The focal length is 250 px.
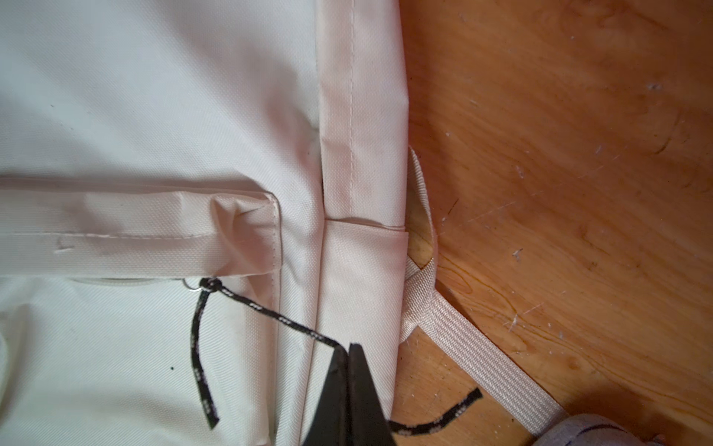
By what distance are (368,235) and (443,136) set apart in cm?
7.8

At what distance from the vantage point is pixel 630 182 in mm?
155

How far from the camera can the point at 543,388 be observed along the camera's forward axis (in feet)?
0.558

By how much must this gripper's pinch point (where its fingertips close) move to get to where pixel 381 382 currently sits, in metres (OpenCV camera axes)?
(0.023, 0.054, 0.073)

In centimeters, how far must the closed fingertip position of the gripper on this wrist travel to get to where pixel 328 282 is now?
6.4

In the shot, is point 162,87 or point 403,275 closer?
point 162,87

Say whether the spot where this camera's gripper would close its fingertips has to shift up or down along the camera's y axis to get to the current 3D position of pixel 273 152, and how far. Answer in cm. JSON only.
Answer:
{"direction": "up", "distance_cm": 8.2}

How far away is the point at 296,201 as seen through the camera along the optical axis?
14.1 cm

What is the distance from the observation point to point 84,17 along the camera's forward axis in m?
0.119

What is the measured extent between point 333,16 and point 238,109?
0.068 meters

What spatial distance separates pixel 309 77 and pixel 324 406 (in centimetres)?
14.2

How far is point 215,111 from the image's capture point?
12.5 centimetres

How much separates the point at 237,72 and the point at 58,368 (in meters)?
0.193

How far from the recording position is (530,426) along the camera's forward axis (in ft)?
0.567

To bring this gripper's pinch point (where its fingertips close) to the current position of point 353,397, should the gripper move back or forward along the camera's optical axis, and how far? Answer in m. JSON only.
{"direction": "back", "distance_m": 0.026}

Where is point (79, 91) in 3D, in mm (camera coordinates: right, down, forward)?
(-132, -57, 122)

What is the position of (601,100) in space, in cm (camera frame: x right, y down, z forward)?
(15.5, -6.6, 15.2)

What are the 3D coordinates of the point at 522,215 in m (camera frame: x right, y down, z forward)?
(0.113, 0.000, 0.162)

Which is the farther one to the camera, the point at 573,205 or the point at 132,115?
the point at 573,205

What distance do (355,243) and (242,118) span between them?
89 millimetres

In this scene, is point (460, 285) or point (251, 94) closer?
point (251, 94)

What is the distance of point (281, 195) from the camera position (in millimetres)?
139

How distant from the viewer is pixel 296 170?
0.138 metres

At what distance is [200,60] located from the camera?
122mm

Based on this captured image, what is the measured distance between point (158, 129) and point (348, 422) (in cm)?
14.5
